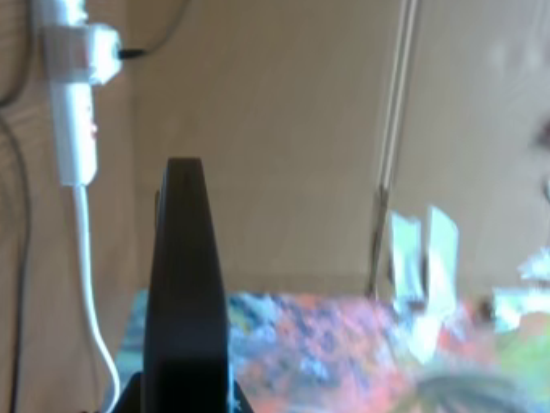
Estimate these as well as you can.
[INFO] nearer of pixel (295, 137) and pixel (357, 310): pixel (295, 137)
[INFO] depth to pixel (170, 123): 894 millimeters
[INFO] pixel (433, 400) depth from viewpoint: 1182 millimeters
[INFO] farther from lens, pixel (504, 355) or pixel (247, 246): pixel (504, 355)
[INFO] pixel (295, 137)–pixel (247, 246) distance: 223 millimeters
[INFO] pixel (504, 355) to pixel (357, 310) dist: 329 millimeters
[INFO] viewer distance to pixel (87, 308): 584 millimeters
